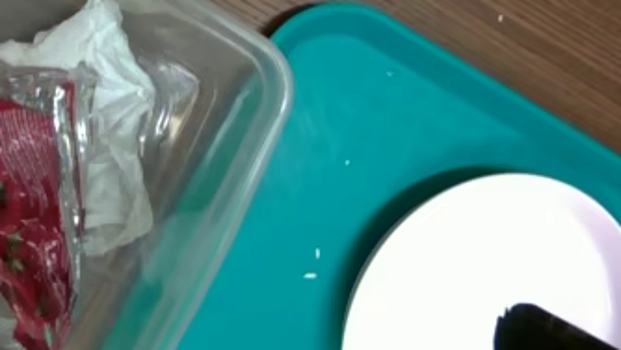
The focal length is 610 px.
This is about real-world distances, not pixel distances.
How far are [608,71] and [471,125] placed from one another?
0.098 m

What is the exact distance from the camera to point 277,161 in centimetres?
31.8

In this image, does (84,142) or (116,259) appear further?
(116,259)

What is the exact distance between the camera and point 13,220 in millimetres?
234

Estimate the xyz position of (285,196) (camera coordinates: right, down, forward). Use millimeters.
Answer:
(-14, 11, 322)

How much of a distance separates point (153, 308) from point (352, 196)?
0.119 m

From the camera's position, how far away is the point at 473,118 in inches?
13.96

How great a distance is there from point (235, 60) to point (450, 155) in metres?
0.135

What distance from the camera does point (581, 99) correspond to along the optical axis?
1.251 ft

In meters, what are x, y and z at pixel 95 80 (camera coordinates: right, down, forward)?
(-0.091, -0.040, 0.246)

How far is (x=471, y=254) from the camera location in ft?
1.180

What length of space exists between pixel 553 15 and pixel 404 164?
0.126m

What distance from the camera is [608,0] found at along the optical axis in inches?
14.94

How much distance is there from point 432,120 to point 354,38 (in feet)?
0.211

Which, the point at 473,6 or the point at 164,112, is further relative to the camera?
the point at 473,6

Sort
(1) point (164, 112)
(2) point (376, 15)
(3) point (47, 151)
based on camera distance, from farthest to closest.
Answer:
1. (2) point (376, 15)
2. (1) point (164, 112)
3. (3) point (47, 151)

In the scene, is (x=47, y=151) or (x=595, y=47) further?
(x=595, y=47)

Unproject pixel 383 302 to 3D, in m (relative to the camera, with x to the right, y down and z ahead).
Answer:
(0.038, 0.068, 0.344)

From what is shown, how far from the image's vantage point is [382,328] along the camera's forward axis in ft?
1.137

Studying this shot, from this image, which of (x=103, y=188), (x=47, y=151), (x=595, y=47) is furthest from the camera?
(x=595, y=47)

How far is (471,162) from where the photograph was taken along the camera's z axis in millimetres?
358

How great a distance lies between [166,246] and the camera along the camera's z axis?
11.57 inches

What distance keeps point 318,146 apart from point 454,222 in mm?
87
